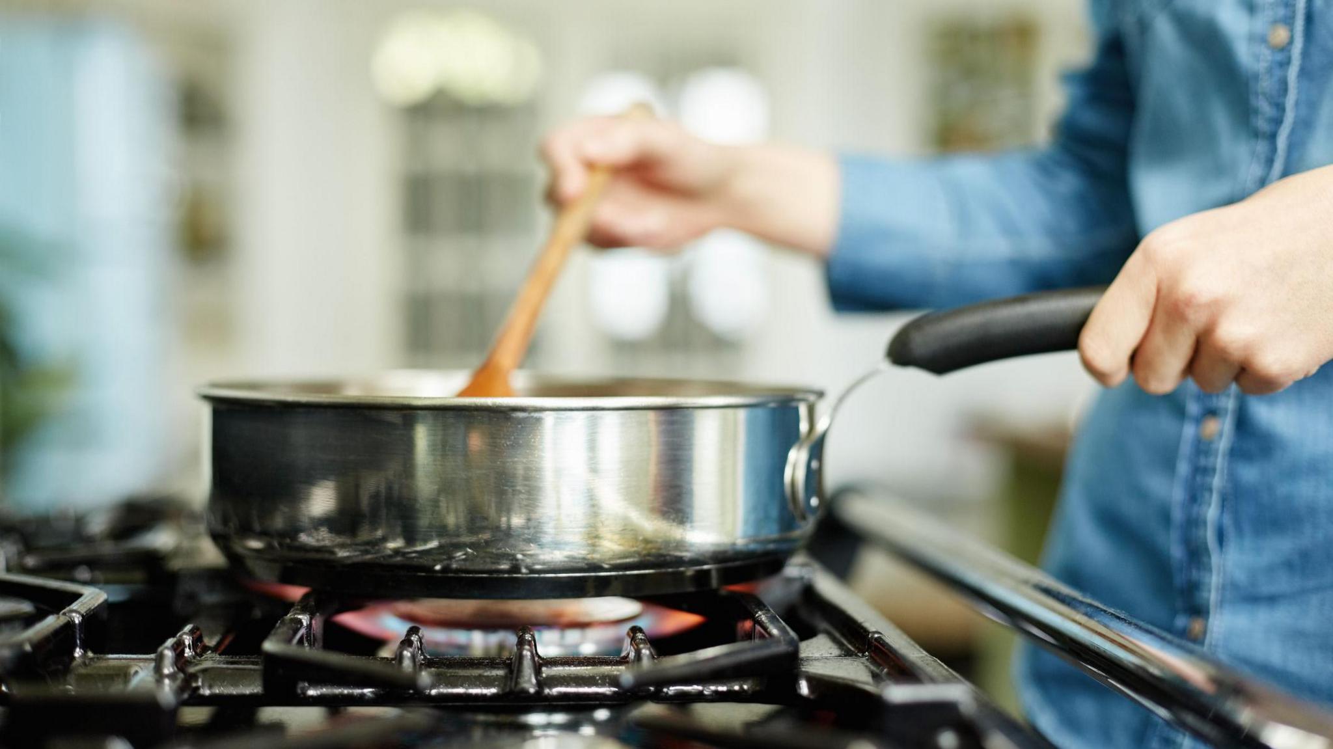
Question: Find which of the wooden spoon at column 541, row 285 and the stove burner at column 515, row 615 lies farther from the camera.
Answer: the wooden spoon

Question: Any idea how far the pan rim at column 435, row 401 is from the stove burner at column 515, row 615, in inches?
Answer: about 4.1 in

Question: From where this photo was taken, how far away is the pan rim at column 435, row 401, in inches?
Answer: about 21.1 in

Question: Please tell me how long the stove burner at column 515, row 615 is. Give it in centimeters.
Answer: about 14.8 cm

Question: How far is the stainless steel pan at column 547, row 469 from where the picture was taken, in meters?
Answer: about 0.538 m

